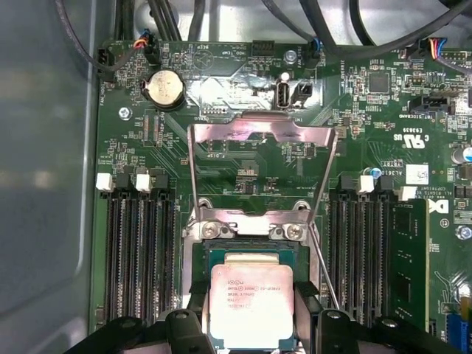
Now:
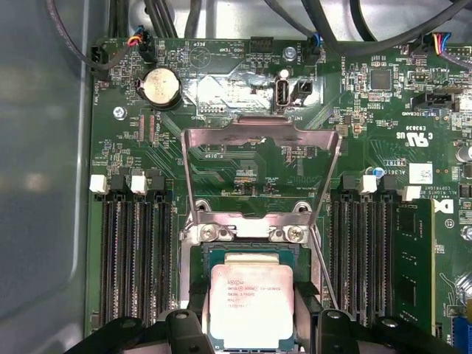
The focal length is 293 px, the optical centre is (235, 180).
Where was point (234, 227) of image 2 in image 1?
[235, 224]
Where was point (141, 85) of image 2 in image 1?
[146, 87]
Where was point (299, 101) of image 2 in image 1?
[299, 103]
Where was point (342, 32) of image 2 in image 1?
[341, 36]
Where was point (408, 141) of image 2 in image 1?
[405, 143]
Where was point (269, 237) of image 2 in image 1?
[269, 234]
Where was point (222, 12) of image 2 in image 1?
[225, 16]
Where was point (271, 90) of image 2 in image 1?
[272, 92]
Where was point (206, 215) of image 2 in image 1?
[209, 212]
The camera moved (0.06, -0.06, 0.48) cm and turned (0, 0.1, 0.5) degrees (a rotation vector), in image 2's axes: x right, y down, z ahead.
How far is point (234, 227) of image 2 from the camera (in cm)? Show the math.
Match in image 1: (235, 224)
Lens distortion: small
With the camera's turn undone = (235, 224) rotated by (0, -0.1, -0.5) degrees = (235, 224)
Disparity in y = 224 - 227 = -3 px, too small to triangulate
Depth by eye ~ 15.6 cm
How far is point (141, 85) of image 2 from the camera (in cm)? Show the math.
Match in image 1: (146, 87)
Lens distortion: small
With the camera's turn undone = (146, 87) rotated by (0, -0.1, -0.5) degrees = (145, 88)
Disparity in x = 145 - 141 = 4 px, too small to triangulate
Depth by eye ~ 15.9 cm
